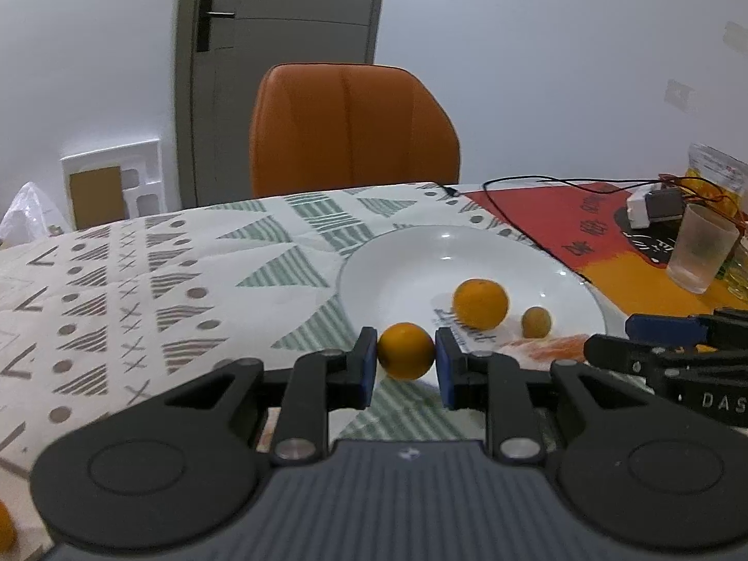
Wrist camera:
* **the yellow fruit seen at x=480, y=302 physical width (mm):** 44
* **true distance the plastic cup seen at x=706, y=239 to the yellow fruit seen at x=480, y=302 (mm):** 340
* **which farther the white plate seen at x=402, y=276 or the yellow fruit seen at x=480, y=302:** white plate
